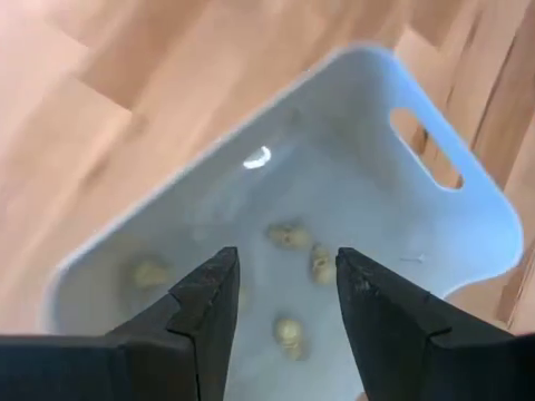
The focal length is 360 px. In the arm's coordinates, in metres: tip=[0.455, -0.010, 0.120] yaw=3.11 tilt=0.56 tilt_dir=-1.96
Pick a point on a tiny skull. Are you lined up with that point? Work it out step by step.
Tiny skull: at (321, 263)
Going straight down, the gripper lands at: (233, 267)
Error right in the image ≈ 0.058 m
Error up in the image ≈ 0.003 m
Image right, in the arm's axes = (cos(yaw), sin(yaw)) = (cos(3.11), sin(3.11)) = (-1.000, 0.032)
Image up, in the arm's axes = (-sin(yaw), cos(yaw)) = (-0.032, -1.000)
Move = error right × image right + error up × image up = 0.058 × (-1.000, 0.032) + 0.003 × (-0.032, -1.000) = (-0.058, -0.001) m
Target = tip + move = (0.455, -0.010) + (-0.058, -0.001) = (0.397, -0.011) m
Length of the move = √((-0.058)² + (-0.001)²) = 0.058 m
Lined up (within 0.02 m)? 0.058 ≥ 0.02, so no
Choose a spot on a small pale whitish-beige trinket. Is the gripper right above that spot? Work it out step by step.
Small pale whitish-beige trinket: at (151, 276)
Going straight down, the gripper lands at: (233, 267)
Error right in the image ≈ -0.050 m
Error up in the image ≈ -0.006 m
Image right, in the arm's axes = (cos(yaw), sin(yaw)) = (cos(3.11), sin(3.11)) = (-1.000, 0.032)
Image up, in the arm's axes = (-sin(yaw), cos(yaw)) = (-0.032, -1.000)
Move = error right × image right + error up × image up = -0.050 × (-1.000, 0.032) + (-0.006) × (-0.032, -1.000) = (0.050, 0.004) m
Target = tip + move = (0.455, -0.010) + (0.050, 0.004) = (0.505, -0.006) m
Length of the move = √(0.050² + 0.004²) = 0.050 m
Lined up (within 0.02 m)? 0.050 ≥ 0.02, so no
